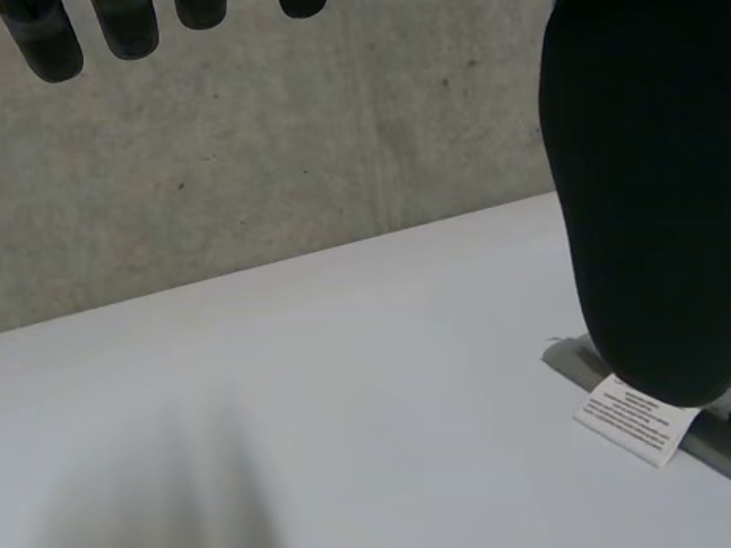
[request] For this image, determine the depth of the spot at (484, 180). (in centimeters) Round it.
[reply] ~73cm.
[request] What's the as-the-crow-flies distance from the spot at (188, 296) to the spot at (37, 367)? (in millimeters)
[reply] ~153mm.
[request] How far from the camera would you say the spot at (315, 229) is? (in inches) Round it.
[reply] ~26in.
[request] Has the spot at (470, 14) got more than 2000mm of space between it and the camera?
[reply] No.
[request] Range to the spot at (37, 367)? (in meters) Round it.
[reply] ~0.48m.
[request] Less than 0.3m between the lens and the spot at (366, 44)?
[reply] No.
